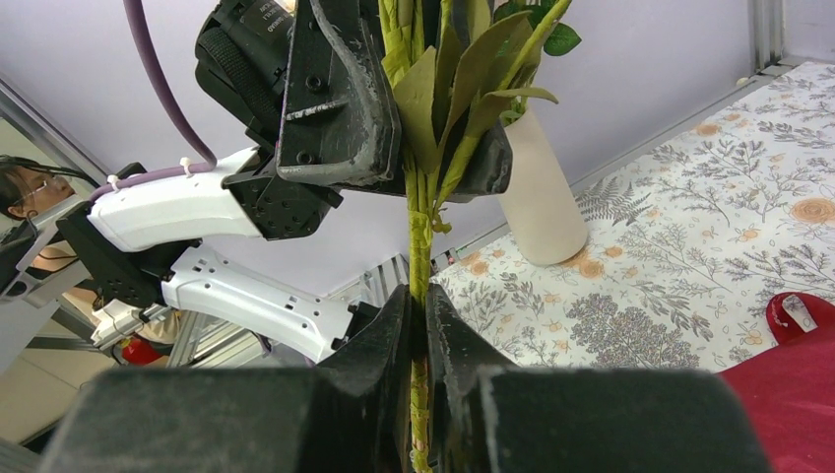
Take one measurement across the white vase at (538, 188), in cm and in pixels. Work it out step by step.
Real size ≈ 8.6 cm
Endpoints: (501, 205), (564, 178)
Apparent size = √((564 − 501)² + (205 − 178)²) = 69 px
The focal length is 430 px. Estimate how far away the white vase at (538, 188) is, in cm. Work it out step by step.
Depth = focal length × real size / apparent size = 430 × 8.6 / 69 = 53.6 cm
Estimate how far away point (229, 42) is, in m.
0.234
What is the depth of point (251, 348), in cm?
82.1
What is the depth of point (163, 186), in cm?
35.6
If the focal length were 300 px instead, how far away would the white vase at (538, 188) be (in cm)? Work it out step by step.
Depth = focal length × real size / apparent size = 300 × 8.6 / 69 = 37.4 cm
